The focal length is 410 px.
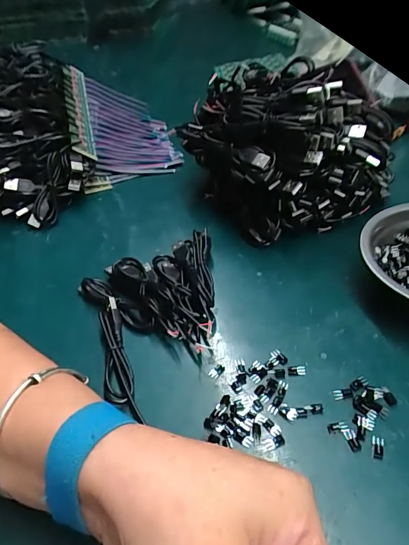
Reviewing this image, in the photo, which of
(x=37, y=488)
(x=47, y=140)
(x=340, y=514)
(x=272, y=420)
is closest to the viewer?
(x=37, y=488)

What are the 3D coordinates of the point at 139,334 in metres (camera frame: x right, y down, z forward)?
(-0.051, 0.050, 0.323)

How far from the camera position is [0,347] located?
0.224m

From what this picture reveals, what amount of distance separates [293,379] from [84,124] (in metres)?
0.391

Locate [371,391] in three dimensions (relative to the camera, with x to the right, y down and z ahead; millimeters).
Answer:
(112, 80, 271)

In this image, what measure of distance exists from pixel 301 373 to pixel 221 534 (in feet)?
0.518

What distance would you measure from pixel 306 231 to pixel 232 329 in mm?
141

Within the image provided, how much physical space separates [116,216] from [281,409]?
11.04 inches

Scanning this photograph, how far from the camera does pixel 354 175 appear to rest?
1.255 ft

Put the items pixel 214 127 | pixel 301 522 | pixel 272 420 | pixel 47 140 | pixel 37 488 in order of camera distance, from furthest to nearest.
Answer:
pixel 47 140, pixel 214 127, pixel 272 420, pixel 37 488, pixel 301 522

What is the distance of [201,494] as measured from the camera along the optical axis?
0.153 meters

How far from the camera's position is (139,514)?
0.148 metres

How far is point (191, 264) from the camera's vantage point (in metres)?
0.353

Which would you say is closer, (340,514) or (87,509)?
(87,509)

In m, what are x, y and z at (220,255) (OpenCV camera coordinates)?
(0.016, -0.017, 0.392)

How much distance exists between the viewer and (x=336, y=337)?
1.027 ft

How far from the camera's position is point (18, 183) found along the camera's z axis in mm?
428

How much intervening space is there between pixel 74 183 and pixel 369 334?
342 mm

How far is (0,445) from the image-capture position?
0.629ft

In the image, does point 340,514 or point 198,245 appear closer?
point 340,514

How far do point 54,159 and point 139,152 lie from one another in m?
0.135

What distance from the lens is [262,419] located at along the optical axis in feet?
0.867

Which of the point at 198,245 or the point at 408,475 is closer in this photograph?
the point at 408,475
